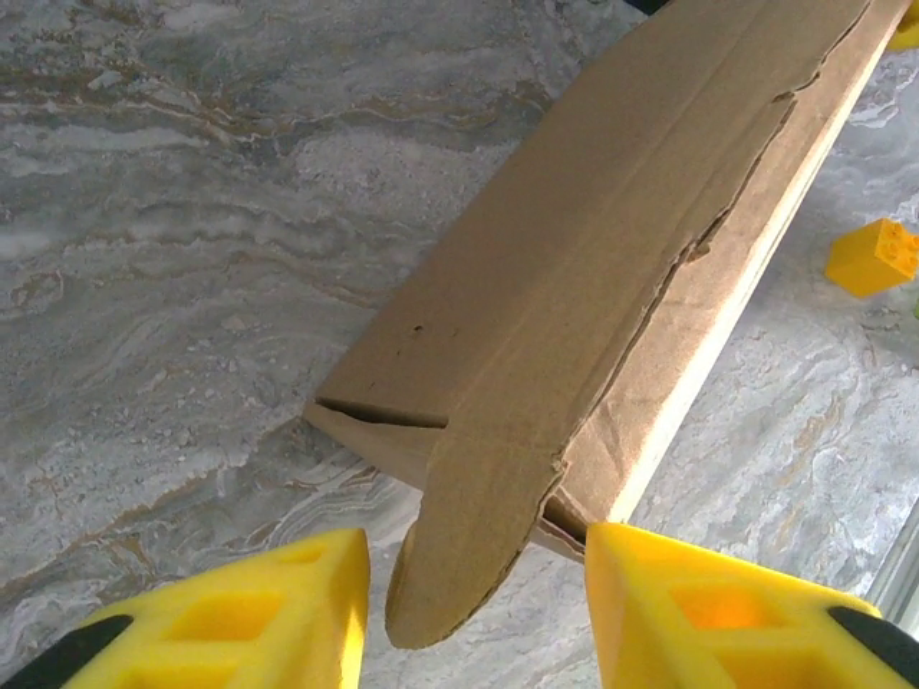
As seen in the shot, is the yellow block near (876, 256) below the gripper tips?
no

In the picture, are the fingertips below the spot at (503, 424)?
yes

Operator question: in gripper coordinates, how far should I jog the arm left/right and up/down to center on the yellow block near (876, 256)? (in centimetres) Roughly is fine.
right by 25 cm, down by 3 cm

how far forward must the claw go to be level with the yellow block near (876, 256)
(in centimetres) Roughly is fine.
27 cm

